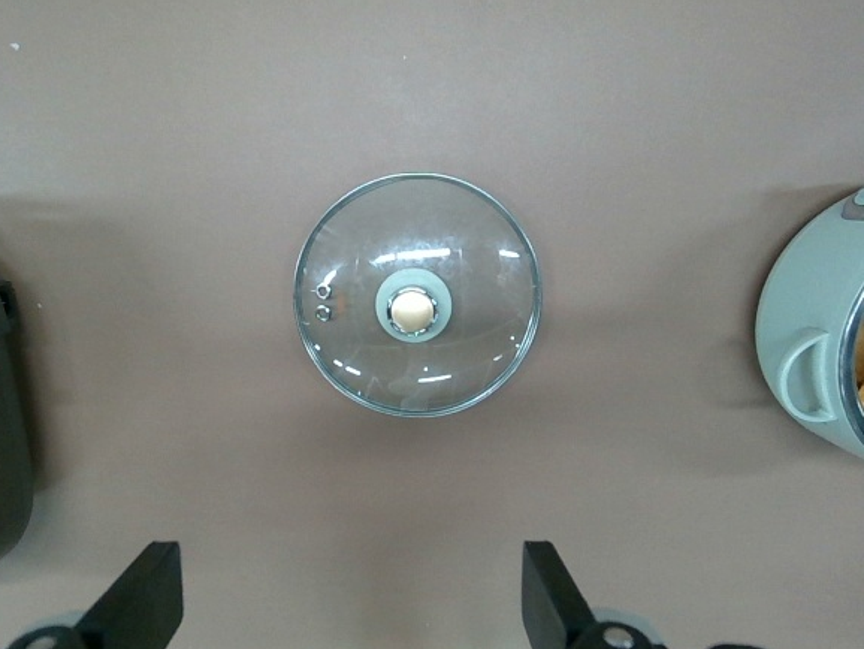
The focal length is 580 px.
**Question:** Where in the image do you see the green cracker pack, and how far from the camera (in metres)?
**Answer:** no green cracker pack in view

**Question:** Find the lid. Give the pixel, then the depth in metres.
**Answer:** column 417, row 292, 0.526 meters

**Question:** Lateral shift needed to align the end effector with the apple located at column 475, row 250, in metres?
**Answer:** no apple in this image

